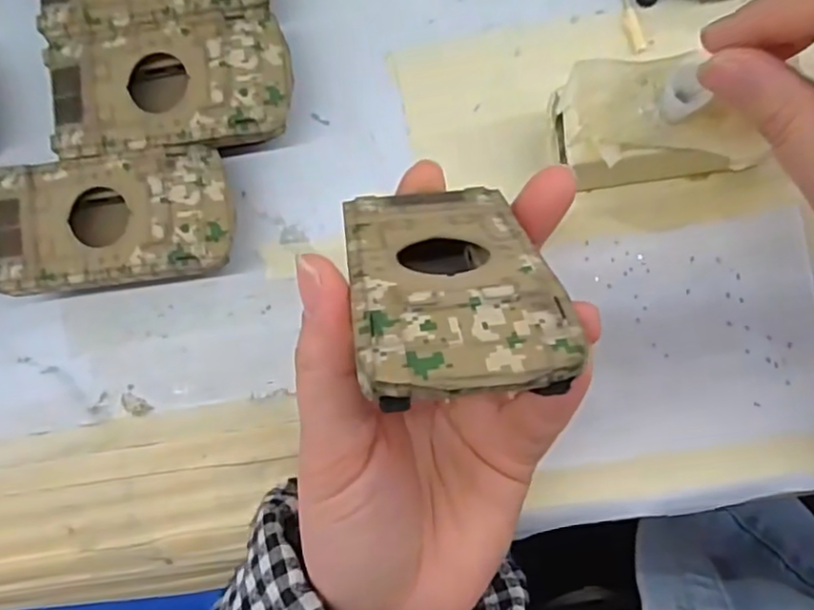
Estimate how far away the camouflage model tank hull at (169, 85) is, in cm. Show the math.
Opposite edges: (51, 96), (293, 74)
Physical size ≈ 10.0 cm
Apparent size = √((293 - 51)² + (96 - 74)²) = 243 px
Focal length ≈ 640 px
Depth = focal length · physical size / apparent size = 640 · 10.0 / 243 = 26.3 cm
